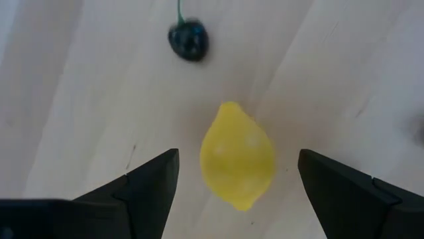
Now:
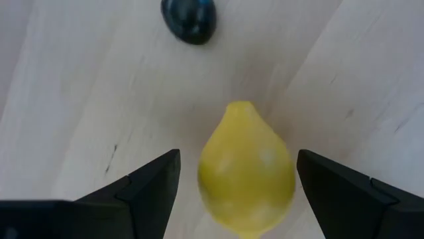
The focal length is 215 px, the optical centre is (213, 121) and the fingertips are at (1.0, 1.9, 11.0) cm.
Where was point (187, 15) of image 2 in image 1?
[187, 41]
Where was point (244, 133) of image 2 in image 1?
[232, 125]
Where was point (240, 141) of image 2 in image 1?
[229, 131]
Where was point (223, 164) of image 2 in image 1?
[217, 151]
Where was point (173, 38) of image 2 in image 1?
[177, 58]
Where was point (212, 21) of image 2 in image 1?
[206, 44]
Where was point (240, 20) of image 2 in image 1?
[227, 41]
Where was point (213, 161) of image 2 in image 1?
[209, 149]
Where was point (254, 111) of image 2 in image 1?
[240, 109]
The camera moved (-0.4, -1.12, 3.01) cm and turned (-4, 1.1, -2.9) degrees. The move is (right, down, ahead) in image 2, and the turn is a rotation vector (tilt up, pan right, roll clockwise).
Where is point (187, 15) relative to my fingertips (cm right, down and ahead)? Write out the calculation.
Same point in image 1: (187, 41)
Lens distortion: small
With the camera's turn undone = (187, 41) rotated by (4, -1.1, 2.9) degrees = (187, 22)
Parallax in y = 22 − 15 = 7 px, too small to triangulate
Depth by eye ≈ 9.6 cm
Right of the camera = (x − centre x) × depth ÷ focal length = (187 − 213) × 9.6 ÷ 215 = -1.2 cm
Down from the camera = (y − centre y) × depth ÷ focal length = (15 − 121) × 9.6 ÷ 215 = -4.7 cm
From the fingertips = (right, down, depth) − fingertips = (-1.2, -4.7, 9.6) − (1.0, 1.9, 11.0) = (-2.2, -6.6, -1.4) cm
Between the fingers? no
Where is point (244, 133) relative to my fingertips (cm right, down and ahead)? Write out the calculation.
Same point in image 1: (232, 125)
Lens distortion: small
With the camera's turn undone = (232, 125) rotated by (4, -1.1, 2.9) degrees = (228, 111)
Parallax in y = 111 − 133 = -22 px
Pixels from centre = 111 − 121 = -10 px
Depth = (focal length × move down − pixels from centre × move ahead) ÷ parallax = (215 × (-1.12) − (-10) × 3.01) ÷ (-22) = (-240.8 − (-30.1)) ÷ (-22) = -210.7 ÷ (-22) = 9.6 cm
Right of the camera = (x − centre x) × depth ÷ focal length = (244 − 213) × 9.6 ÷ 215 = 1.4 cm
Down from the camera = (y − centre y) × depth ÷ focal length = (133 − 121) × 9.6 ÷ 215 = 0.5 cm
From the fingertips = (right, down, depth) − fingertips = (1.4, 0.5, 9.6) − (1.0, 1.9, 11.0) = (0.4, -1.4, -1.4) cm
Between the fingers? maybe
